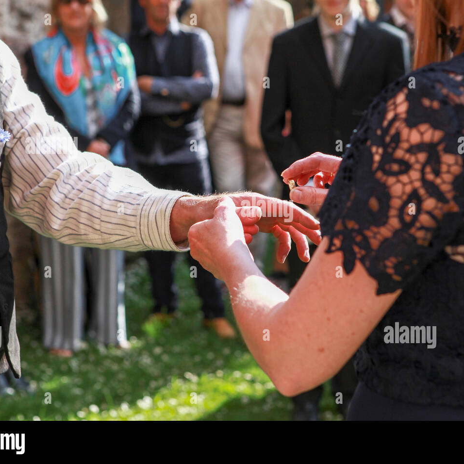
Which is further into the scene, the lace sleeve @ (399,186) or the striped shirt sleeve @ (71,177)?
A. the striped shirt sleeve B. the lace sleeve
A
